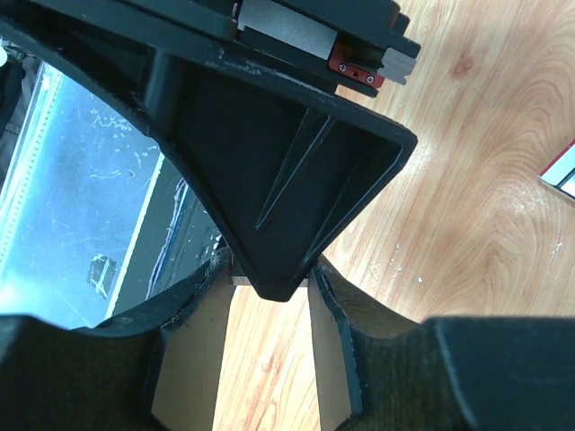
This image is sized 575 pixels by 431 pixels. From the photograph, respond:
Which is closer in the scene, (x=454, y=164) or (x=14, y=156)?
(x=454, y=164)

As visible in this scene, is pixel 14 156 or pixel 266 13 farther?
pixel 14 156

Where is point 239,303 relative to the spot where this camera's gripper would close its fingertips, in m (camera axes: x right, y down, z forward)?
(-0.033, 0.060, 0.156)

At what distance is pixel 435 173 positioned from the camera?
230 mm

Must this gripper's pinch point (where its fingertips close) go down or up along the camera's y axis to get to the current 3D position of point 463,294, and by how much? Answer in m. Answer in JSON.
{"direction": "down", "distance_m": 0.029}

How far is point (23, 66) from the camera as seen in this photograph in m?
0.73

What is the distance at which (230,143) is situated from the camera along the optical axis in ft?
0.32

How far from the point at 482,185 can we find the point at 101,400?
0.23 m

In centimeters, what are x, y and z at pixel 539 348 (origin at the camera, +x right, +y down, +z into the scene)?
(2.4, 1.3, 3.2)

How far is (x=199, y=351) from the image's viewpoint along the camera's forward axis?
0.292 feet

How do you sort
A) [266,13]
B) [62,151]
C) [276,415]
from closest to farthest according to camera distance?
[266,13]
[276,415]
[62,151]

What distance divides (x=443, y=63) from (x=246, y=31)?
0.669ft

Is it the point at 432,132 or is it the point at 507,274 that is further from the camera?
the point at 432,132

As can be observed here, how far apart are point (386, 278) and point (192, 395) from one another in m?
0.18

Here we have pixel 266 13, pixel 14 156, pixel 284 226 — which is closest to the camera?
pixel 266 13

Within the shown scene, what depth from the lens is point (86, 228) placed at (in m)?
0.46

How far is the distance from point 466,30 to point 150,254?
347mm

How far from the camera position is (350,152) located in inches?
4.16

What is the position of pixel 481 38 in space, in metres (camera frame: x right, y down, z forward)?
(0.129, -0.115, 0.227)

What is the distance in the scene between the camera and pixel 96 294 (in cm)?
42.6

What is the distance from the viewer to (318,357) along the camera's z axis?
0.343ft

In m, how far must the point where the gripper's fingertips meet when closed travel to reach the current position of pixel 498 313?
0.14

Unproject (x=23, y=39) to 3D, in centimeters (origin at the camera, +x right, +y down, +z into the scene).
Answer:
(-5.1, -3.4, 6.7)

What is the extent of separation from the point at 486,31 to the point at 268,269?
0.726 ft

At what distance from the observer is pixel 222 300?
12.2cm

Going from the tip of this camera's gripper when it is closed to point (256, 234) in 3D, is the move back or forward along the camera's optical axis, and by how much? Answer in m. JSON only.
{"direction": "back", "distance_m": 0.036}

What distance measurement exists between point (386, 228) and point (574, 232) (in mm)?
102
